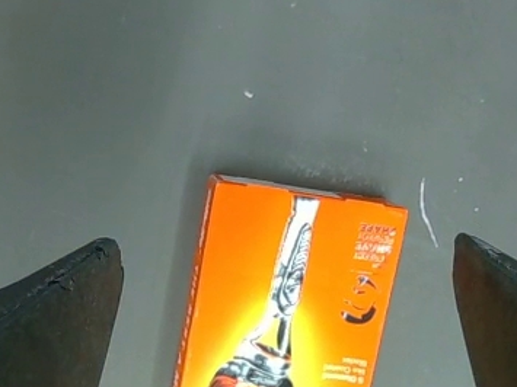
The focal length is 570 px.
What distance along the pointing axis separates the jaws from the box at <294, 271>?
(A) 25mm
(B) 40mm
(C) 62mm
C
